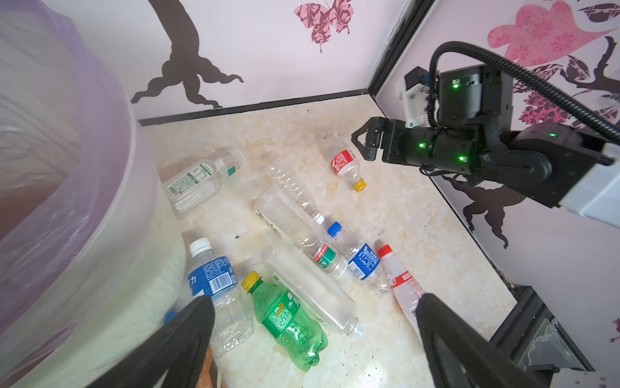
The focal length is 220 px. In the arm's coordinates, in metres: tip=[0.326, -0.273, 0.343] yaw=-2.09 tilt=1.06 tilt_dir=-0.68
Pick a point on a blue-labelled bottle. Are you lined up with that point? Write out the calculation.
Blue-labelled bottle: at (215, 279)
Where the gripper would land if it went straight down: (255, 327)
Gap right in the image ≈ -0.070 m
Gap up in the image ≈ 0.057 m
Image right, in the arm's axes = (cos(yaw), sin(yaw)) = (cos(-2.09), sin(-2.09)) = (-0.496, -0.868)
Image up, in the arm's axes = (-sin(yaw), cos(yaw)) = (0.868, -0.496)
Move = gap right · image right + gap up · image up = -0.070 · (-0.496, -0.868) + 0.057 · (0.868, -0.496) = (0.084, 0.032) m
New position = tip + move = (0.326, -0.273) + (0.084, 0.032) = (0.410, -0.241) m
Distance to move = √(0.084² + 0.032²) = 0.090 m
Lined up (within 0.02 m)? 0.090 ≥ 0.02, so no
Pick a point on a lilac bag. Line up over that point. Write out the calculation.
Lilac bag: at (84, 168)
Where the gripper would land if it went straight down: (255, 327)
Gap right in the image ≈ -0.124 m
Gap up in the image ≈ 0.065 m
Image right, in the arm's axes = (cos(yaw), sin(yaw)) = (cos(-2.09), sin(-2.09)) = (-0.496, -0.868)
Image up, in the arm's axes = (-sin(yaw), cos(yaw)) = (0.868, -0.496)
Move = gap right · image right + gap up · image up = -0.124 · (-0.496, -0.868) + 0.065 · (0.868, -0.496) = (0.118, 0.075) m
New position = tip + move = (0.326, -0.273) + (0.118, 0.075) = (0.444, -0.198) m
Distance to move = √(0.118² + 0.075²) = 0.140 m
Lined up before the move (within 0.02 m)? 0.140 ≥ 0.02, so no
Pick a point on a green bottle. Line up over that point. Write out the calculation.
Green bottle: at (285, 315)
Where the gripper would land if it went straight down: (255, 327)
Gap right in the image ≈ 0.039 m
Gap up in the image ≈ 0.013 m
Image right, in the arm's axes = (cos(yaw), sin(yaw)) = (cos(-2.09), sin(-2.09)) = (-0.496, -0.868)
Image up, in the arm's axes = (-sin(yaw), cos(yaw)) = (0.868, -0.496)
Move = gap right · image right + gap up · image up = 0.039 · (-0.496, -0.868) + 0.013 · (0.868, -0.496) = (-0.008, -0.040) m
New position = tip + move = (0.326, -0.273) + (-0.008, -0.040) = (0.318, -0.313) m
Distance to move = √((-0.008)² + (-0.040)²) = 0.041 m
Lined up before the move (within 0.02 m)? 0.041 ≥ 0.02, so no
